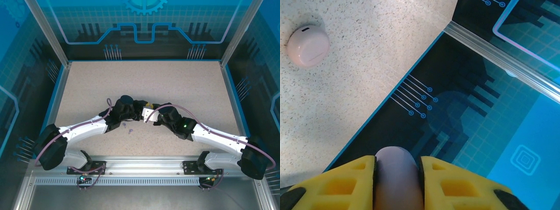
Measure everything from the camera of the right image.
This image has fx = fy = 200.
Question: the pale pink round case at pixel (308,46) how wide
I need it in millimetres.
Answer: For the pale pink round case at pixel (308,46), the width is 47 mm.

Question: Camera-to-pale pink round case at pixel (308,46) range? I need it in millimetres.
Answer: Along the camera's viewing axis, the pale pink round case at pixel (308,46) is 210 mm out.

